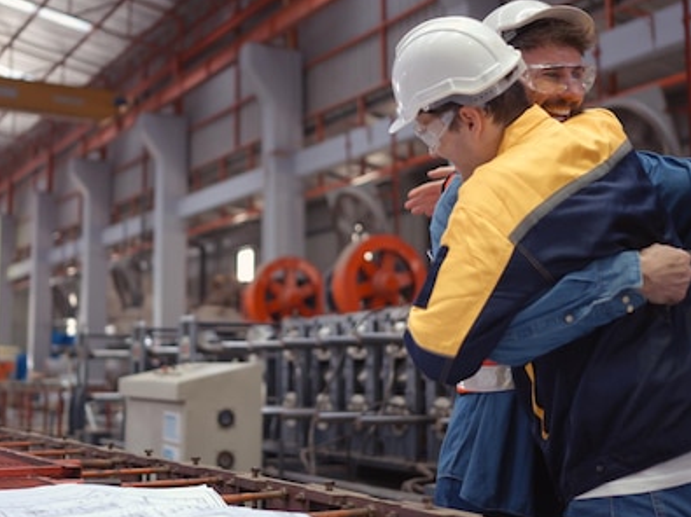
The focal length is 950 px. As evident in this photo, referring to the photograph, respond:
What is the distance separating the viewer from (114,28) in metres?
16.8

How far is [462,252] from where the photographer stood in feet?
5.04

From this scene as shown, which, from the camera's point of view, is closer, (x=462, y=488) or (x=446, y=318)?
(x=446, y=318)

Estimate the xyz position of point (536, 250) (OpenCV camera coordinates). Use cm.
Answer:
(31, -1, 154)

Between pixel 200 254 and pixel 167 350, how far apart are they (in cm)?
1046

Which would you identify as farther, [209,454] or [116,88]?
[116,88]

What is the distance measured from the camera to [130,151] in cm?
1982

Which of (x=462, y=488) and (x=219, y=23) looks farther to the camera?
(x=219, y=23)

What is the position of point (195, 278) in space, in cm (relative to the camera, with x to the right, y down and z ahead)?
(-337, 45, 2109)

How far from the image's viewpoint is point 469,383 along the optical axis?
2.10 m

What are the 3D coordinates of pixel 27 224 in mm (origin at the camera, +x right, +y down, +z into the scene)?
(-8705, -932, 25608)

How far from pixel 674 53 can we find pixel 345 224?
4.47 metres

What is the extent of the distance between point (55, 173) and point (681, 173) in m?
23.0

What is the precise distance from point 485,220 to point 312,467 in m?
6.24

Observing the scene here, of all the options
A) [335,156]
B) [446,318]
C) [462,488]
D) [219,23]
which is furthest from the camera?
[219,23]

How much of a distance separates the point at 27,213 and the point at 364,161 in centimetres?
1538

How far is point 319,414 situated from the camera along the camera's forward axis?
7.40m

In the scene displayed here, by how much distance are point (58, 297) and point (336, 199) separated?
1334 centimetres

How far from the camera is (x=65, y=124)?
22674 millimetres

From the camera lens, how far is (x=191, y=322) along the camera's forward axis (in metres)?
8.98

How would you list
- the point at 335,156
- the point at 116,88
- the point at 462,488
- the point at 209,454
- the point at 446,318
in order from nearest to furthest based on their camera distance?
the point at 446,318, the point at 462,488, the point at 209,454, the point at 335,156, the point at 116,88

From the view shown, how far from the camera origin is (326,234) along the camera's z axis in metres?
16.9

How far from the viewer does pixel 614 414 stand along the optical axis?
5.23ft
